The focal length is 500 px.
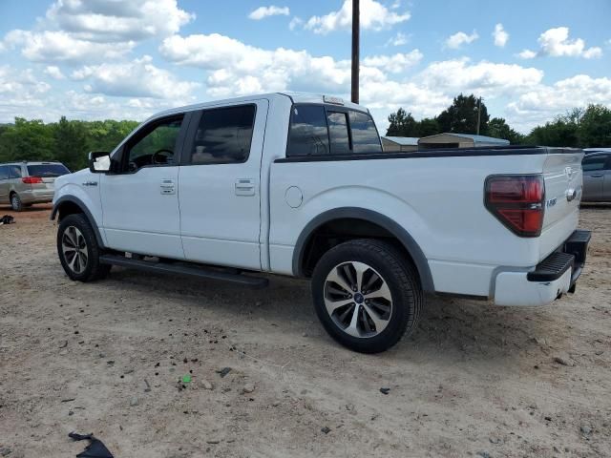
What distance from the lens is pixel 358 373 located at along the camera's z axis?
11.5 ft

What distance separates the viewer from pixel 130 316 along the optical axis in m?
4.80

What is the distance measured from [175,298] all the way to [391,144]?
172 feet

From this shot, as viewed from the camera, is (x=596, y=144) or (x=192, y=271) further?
(x=596, y=144)

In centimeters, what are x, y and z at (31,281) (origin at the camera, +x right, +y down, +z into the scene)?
(-340, 66, 625)

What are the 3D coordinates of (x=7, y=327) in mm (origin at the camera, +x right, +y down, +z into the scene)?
(-2685, 889, 4539)

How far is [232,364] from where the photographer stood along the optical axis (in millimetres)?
3697

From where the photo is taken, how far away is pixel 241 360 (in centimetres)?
377

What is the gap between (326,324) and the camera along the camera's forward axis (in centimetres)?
397

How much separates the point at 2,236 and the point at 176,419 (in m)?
9.40

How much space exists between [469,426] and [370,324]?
111cm

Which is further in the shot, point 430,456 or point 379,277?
point 379,277

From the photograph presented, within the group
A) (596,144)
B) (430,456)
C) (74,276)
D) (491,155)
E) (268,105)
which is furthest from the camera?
(596,144)

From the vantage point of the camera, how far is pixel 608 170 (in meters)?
12.6

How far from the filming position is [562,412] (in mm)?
2971

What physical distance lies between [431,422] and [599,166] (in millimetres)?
12166

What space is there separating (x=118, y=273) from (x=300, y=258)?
3.46 metres

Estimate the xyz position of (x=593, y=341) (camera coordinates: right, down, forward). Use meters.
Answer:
(2.31, 0.90, 4.05)

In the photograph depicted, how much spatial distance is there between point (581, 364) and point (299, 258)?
7.27 ft

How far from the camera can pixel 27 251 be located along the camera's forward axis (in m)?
8.47

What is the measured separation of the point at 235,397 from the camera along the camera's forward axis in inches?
126

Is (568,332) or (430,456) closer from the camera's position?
(430,456)

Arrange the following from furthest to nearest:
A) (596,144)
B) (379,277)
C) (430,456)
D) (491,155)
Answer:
(596,144), (379,277), (491,155), (430,456)
